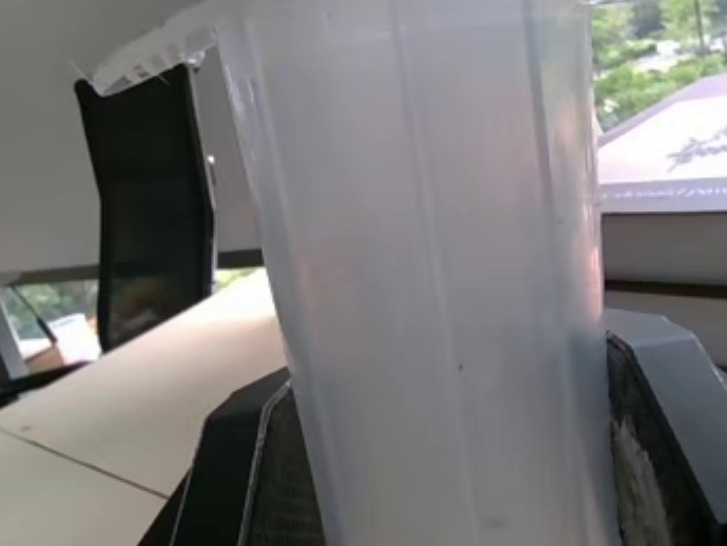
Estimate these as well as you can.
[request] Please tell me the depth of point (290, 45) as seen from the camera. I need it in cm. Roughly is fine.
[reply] Approx. 8 cm
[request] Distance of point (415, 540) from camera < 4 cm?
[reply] No
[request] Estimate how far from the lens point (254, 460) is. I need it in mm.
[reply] Approx. 78 mm
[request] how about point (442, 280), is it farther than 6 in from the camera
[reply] No
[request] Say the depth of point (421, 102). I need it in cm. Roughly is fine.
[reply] Approx. 7 cm
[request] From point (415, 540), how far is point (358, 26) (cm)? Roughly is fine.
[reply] Approx. 5 cm
